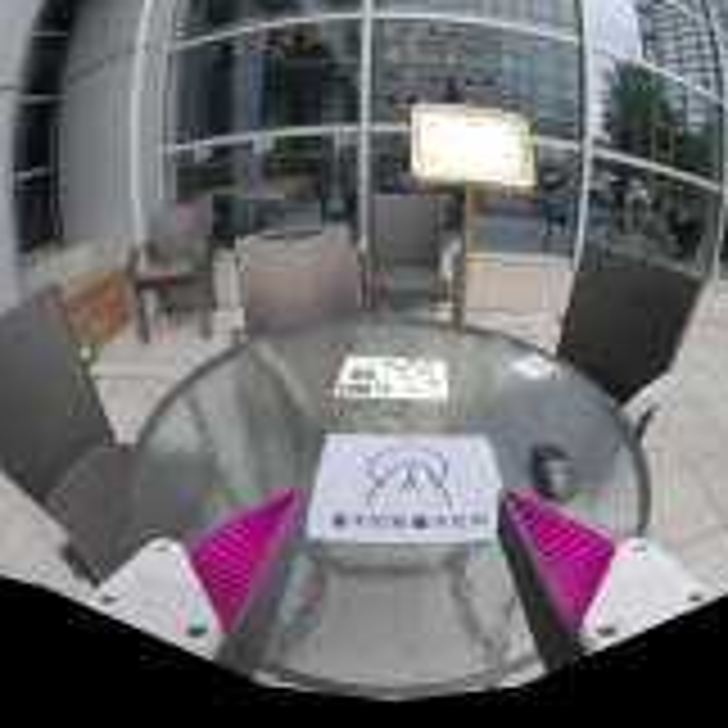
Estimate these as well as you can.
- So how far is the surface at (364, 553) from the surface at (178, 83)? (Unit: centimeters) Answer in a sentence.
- The distance from the surface at (364, 553) to the surface at (178, 83) is 384 cm.
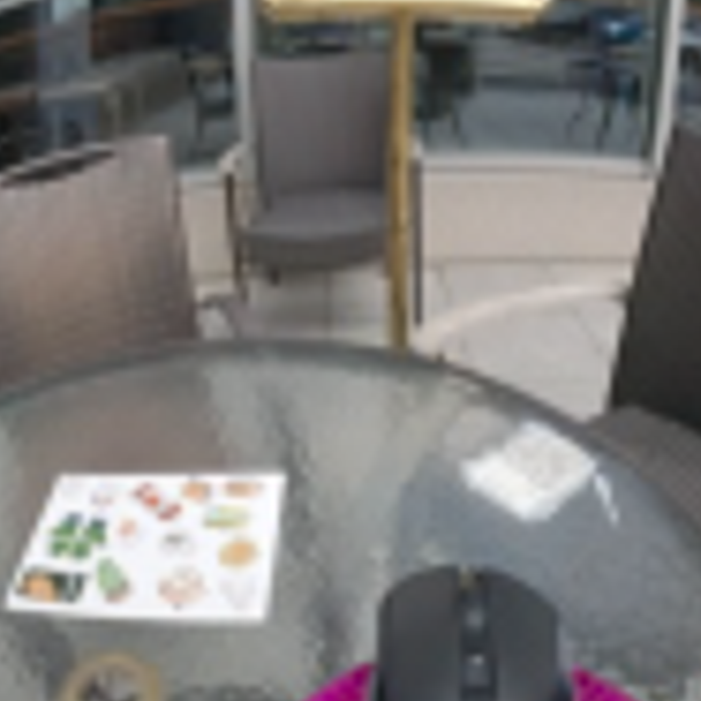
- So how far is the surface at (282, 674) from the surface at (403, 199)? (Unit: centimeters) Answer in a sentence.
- The distance from the surface at (282, 674) to the surface at (403, 199) is 85 cm.
